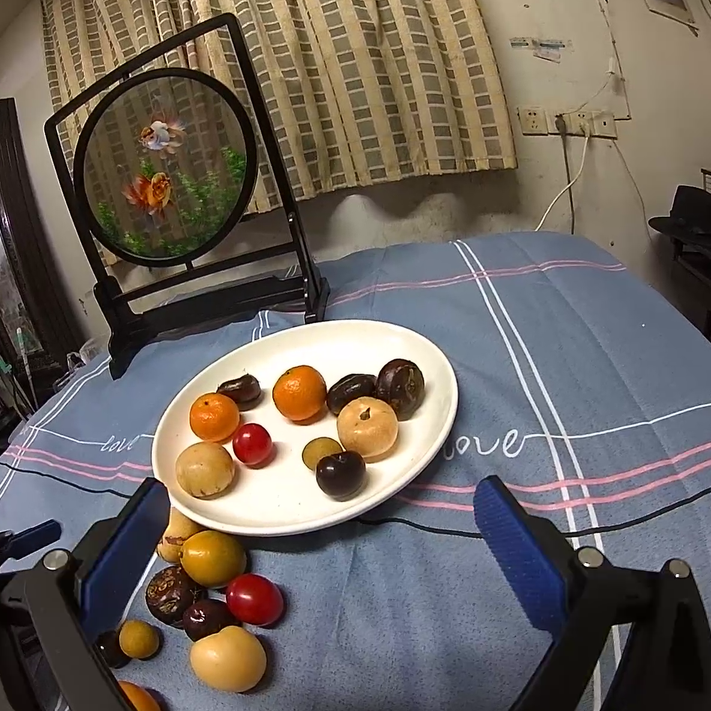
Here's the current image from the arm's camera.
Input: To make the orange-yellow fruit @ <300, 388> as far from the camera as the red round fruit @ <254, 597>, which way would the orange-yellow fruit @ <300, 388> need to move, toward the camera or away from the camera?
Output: Toward the camera
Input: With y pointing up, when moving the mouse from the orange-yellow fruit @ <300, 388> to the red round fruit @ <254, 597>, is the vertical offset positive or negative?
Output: Negative
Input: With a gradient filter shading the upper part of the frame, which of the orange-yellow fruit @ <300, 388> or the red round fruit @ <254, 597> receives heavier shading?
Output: The orange-yellow fruit
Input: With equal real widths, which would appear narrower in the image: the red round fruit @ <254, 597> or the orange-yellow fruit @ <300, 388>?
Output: The orange-yellow fruit
